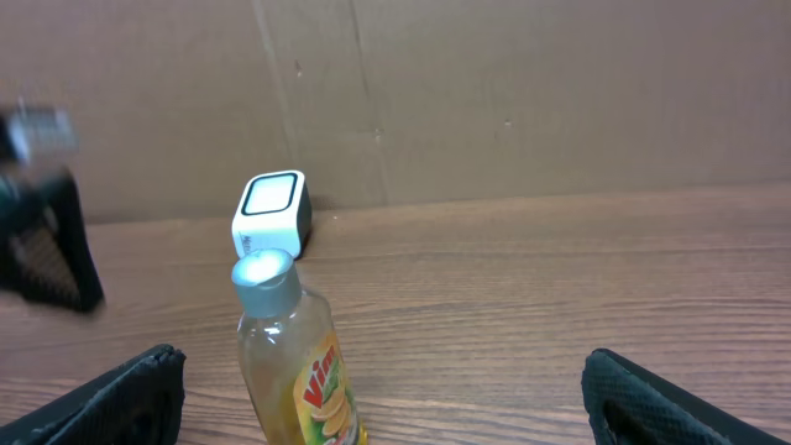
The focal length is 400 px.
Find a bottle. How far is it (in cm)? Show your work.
Location: (292, 366)
Endpoints: (241, 368), (336, 340)
Apparent size = sqrt((336 - 241)**2 + (368 - 340)**2) = 99 px
True size ~ 5.1 cm
Depth = focal length * true size / apparent size = 400 * 5.1 / 99 = 20.6 cm
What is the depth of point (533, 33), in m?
0.509
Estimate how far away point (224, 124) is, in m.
0.661
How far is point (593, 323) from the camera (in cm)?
35.3
